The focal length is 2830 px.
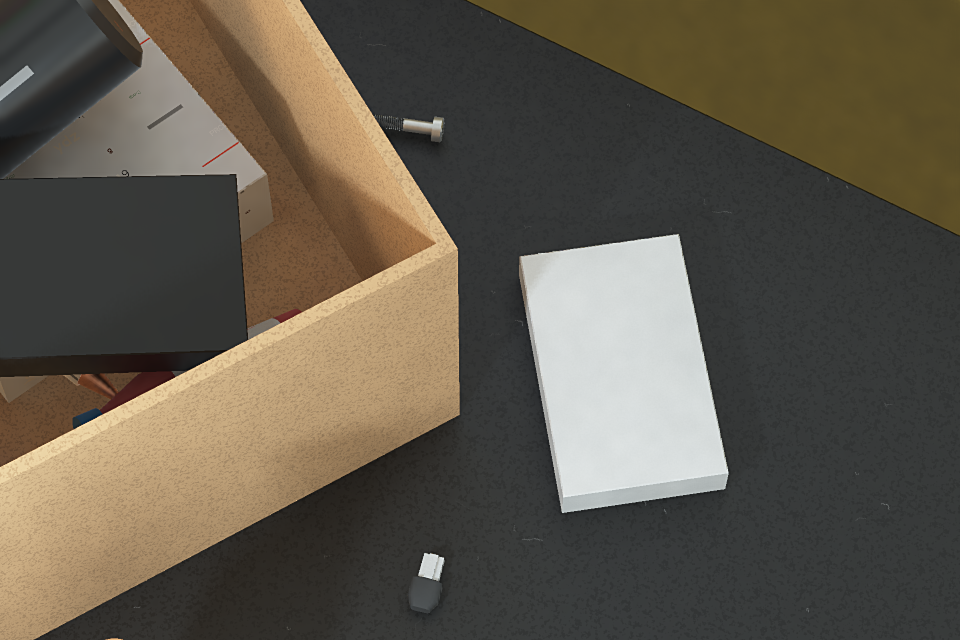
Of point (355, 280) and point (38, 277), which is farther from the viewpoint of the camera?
point (355, 280)

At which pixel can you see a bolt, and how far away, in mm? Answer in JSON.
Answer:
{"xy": [414, 126], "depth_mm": 1722}

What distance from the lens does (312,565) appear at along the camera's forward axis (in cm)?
161.5

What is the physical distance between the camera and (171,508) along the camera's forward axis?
5.060ft

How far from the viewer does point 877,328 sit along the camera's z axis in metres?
1.68

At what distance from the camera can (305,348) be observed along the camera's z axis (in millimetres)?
1458

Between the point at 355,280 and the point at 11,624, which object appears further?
the point at 355,280

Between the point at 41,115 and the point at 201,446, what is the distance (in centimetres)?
22.1

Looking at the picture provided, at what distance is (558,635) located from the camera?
62.91 inches

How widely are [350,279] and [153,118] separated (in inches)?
5.92

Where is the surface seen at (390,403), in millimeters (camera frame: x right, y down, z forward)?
(-50, 47, 1583)

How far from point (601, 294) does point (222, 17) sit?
11.11 inches

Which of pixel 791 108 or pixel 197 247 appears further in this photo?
pixel 791 108

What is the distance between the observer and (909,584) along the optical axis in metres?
1.61

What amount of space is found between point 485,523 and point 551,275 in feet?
0.50

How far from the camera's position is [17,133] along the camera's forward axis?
62.08 inches

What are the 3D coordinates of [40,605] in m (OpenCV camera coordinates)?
(-0.242, 0.157, 1.559)

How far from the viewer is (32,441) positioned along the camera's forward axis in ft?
5.39
